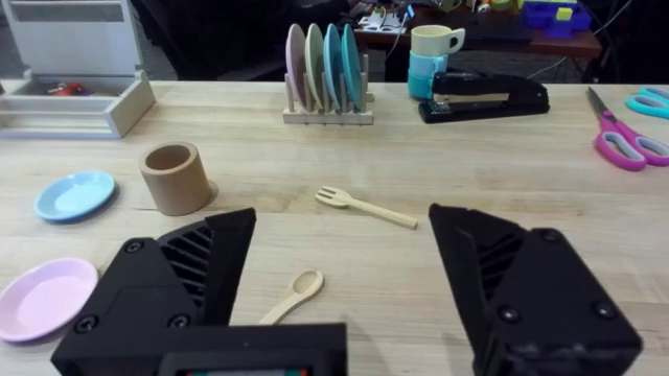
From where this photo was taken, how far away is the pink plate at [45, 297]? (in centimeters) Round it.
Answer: 33 centimeters
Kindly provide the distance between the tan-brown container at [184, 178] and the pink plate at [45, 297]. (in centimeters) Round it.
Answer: 15 centimeters
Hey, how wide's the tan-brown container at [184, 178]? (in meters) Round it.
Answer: 0.06 meters
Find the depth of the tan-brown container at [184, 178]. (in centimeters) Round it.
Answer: 38 centimeters
